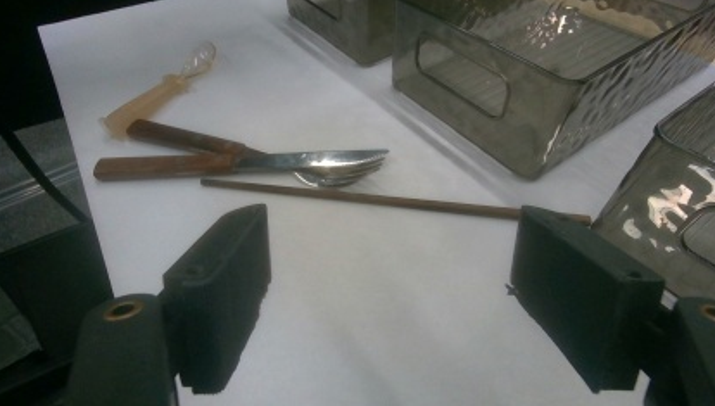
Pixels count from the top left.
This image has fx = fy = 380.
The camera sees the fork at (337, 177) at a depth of 25.5 centimetres.
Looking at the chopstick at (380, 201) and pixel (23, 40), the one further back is pixel (23, 40).
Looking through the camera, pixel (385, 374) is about 17.5 centimetres away.
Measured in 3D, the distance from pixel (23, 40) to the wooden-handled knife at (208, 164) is 118.9 centimetres.
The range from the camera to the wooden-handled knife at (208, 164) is 25.8 centimetres.
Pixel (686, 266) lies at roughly 18.0 centimetres from the camera.
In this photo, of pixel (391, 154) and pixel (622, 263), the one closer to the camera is pixel (622, 263).
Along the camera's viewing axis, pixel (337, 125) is 29.6 centimetres out.
